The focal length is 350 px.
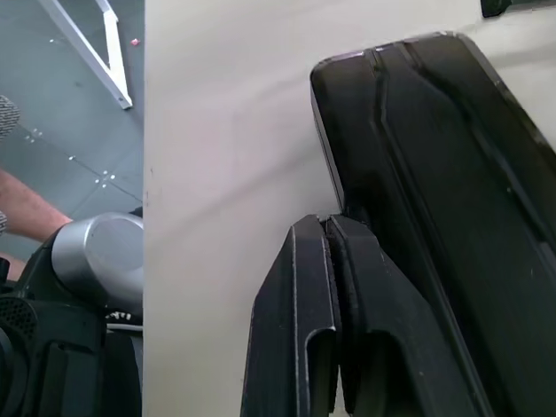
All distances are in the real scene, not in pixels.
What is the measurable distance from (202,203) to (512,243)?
0.112 m

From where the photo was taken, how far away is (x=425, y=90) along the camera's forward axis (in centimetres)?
11.6

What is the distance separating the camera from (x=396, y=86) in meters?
0.119

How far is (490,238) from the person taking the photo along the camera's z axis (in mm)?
89

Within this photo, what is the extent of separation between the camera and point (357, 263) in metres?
0.066

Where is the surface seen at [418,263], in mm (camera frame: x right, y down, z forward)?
(35, 14, 87)

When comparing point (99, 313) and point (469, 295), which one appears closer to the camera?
point (469, 295)

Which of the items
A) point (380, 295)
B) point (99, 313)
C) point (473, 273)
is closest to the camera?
point (380, 295)

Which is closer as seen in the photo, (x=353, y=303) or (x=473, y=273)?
(x=353, y=303)

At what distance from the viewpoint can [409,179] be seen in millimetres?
101

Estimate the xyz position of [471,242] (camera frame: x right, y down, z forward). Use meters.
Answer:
(0.049, 0.009, 0.089)

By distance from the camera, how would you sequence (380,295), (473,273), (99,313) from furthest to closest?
(99,313) > (473,273) > (380,295)

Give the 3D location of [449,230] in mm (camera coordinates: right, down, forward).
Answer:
(45, 6, 92)

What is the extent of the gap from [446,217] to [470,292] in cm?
2.0

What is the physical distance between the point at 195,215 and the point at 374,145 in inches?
3.14

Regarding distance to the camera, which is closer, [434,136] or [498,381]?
[498,381]

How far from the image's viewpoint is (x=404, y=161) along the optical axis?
0.105m

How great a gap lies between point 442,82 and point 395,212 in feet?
0.173

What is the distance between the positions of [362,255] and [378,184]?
0.129ft

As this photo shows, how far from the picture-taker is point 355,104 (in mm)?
117

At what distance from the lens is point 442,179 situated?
0.100m

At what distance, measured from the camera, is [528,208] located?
9.3cm
